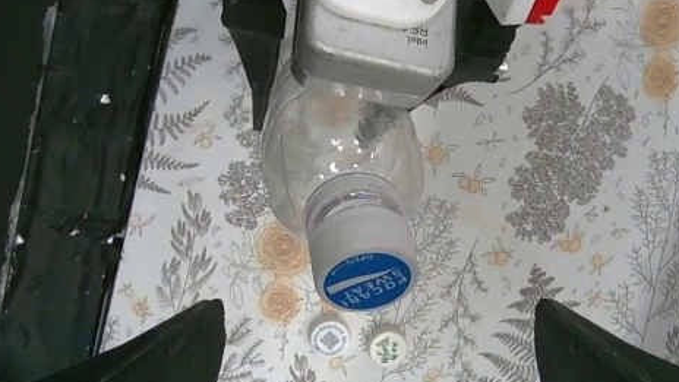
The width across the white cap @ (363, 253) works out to 29 millimetres.
